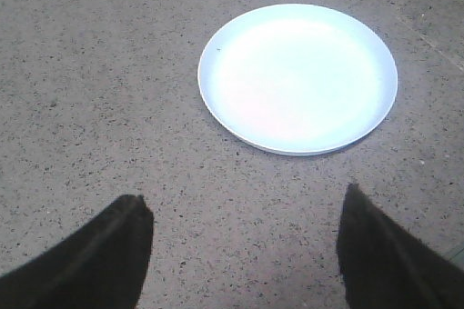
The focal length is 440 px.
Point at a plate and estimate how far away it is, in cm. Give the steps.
Location: (297, 78)
Edge pixels: (198, 79), (397, 79)
Size in the image = 397 - 198 = 199 px
Physical size ≈ 18.1 cm
Distance = focal length × physical size / size in the image = 440 × 18.1 / 199 = 40.0 cm
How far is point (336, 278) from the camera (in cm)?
32.1
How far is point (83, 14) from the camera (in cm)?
49.6
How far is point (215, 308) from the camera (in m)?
0.311
